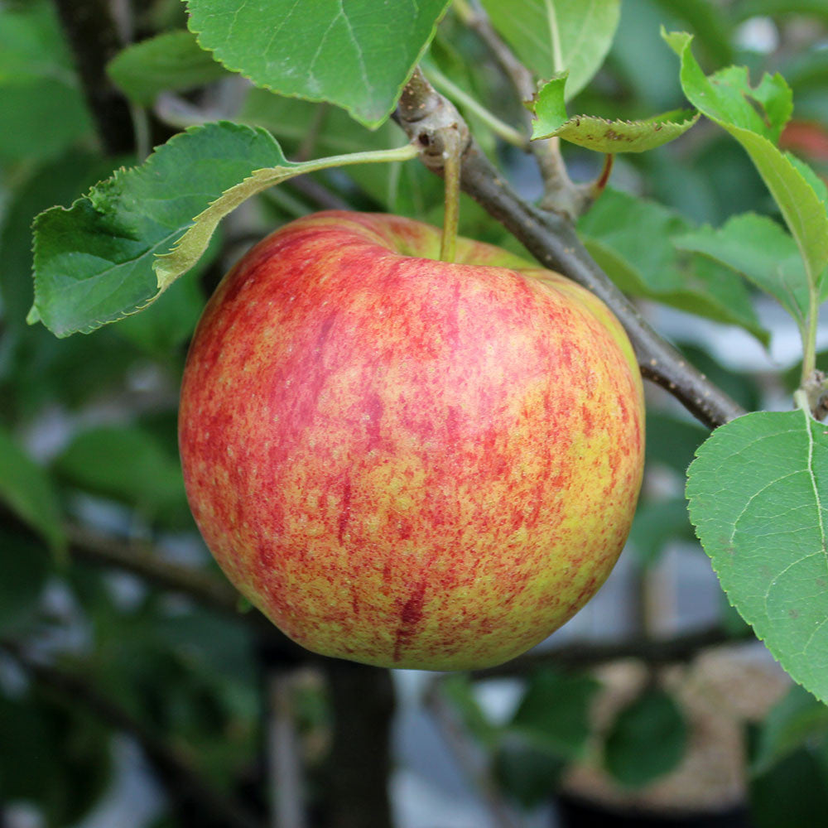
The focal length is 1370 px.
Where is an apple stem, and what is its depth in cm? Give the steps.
Pixel: (451, 194)
Endpoints: (448, 260), (453, 129)
Size in the image = √((453 - 448)² + (260 - 129)²) = 131 px
True size ≈ 2.2 cm
Depth = focal length × true size / size in the image = 1370 × 2.2 / 131 = 23.0 cm
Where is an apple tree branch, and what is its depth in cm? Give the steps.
Pixel: (556, 248)
Endpoints: (404, 89), (727, 420)
Size in the image = √((727 - 404)² + (420 - 89)²) = 462 px
True size ≈ 8.5 cm
Depth = focal length × true size / size in the image = 1370 × 8.5 / 462 = 25.2 cm
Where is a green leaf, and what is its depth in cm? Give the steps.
Pixel: (155, 221)
Endpoints: (29, 317), (410, 145)
Size in the image = √((410 - 29)² + (317 - 145)²) = 418 px
True size ≈ 7.1 cm
Depth = focal length × true size / size in the image = 1370 × 7.1 / 418 = 23.3 cm
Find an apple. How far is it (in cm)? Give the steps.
Pixel: (411, 440)
Endpoints: (205, 308), (609, 570)
Size in the image = √((609 - 205)² + (570 - 308)²) = 482 px
True size ≈ 7.9 cm
Depth = focal length × true size / size in the image = 1370 × 7.9 / 482 = 22.5 cm
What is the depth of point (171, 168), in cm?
23.2
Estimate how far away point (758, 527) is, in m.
0.219
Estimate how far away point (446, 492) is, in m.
0.216
